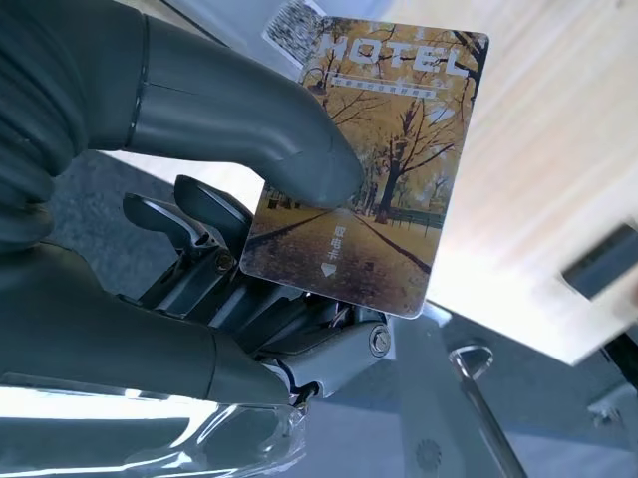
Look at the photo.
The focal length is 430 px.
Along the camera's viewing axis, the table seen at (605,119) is 274 millimeters out.
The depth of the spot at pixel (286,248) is 131 millimeters.
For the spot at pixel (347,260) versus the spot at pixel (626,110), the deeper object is the spot at pixel (626,110).
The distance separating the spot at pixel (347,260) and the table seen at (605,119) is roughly 253 millimeters.
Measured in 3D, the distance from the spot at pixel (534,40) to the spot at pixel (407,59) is 153 millimeters.
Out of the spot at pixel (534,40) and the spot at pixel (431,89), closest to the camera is the spot at pixel (431,89).
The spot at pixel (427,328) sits 1648 millimeters from the camera.
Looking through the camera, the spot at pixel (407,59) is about 125 millimeters away.
